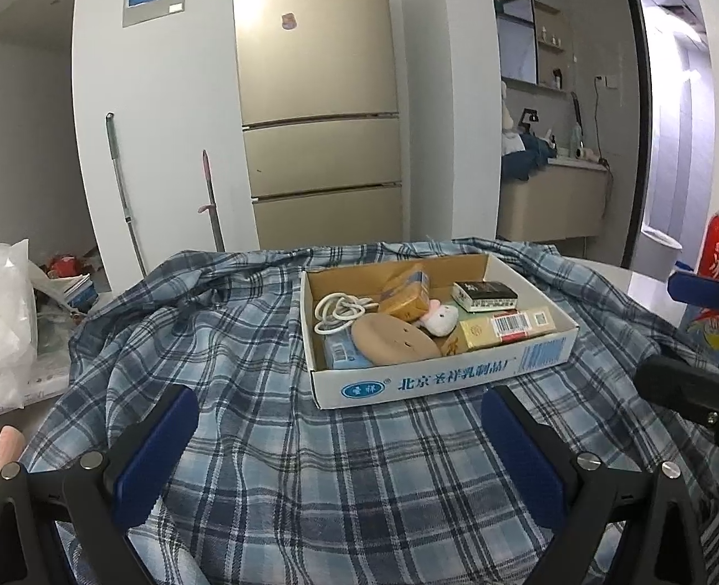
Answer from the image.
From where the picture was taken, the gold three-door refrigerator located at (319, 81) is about 934mm away.
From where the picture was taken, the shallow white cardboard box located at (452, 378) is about 253mm away.
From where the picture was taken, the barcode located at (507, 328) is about 247mm away.
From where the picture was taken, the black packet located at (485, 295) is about 349mm away.
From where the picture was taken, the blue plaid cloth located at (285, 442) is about 223mm away.
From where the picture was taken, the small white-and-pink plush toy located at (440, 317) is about 321mm away.
